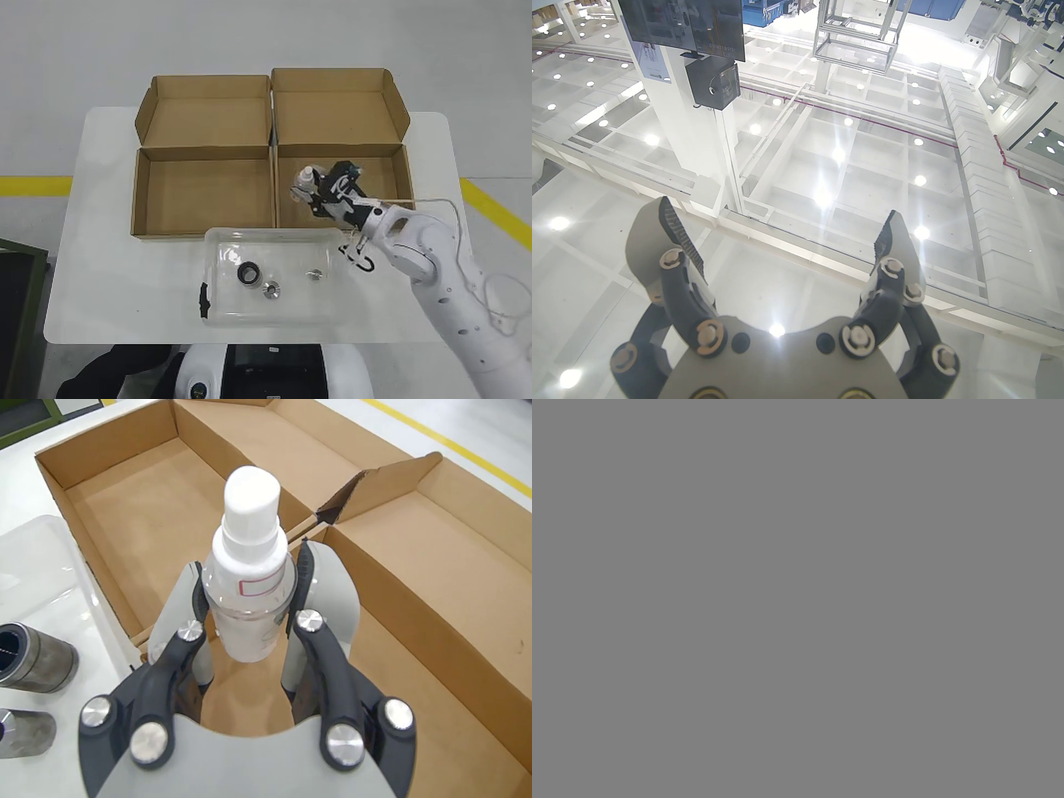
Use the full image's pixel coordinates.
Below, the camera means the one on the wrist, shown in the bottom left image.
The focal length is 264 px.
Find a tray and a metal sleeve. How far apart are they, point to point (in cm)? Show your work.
Tray: at (46, 521), depth: about 23.1 cm
Metal sleeve: at (27, 657), depth: about 19.8 cm
Difference in the image plane: about 11.3 cm
Depth difference = 23.1 - 19.8 = 3.3 cm
Total distance = sqrt(difference in the image plane^2 + depth difference^2) = sqrt(11.3^2 + 3.3^2) = 11.8 cm
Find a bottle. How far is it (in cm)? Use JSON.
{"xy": [252, 542], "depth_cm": 8.0}
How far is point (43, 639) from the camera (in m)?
0.22
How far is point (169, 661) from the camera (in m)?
0.08
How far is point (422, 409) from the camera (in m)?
1.59
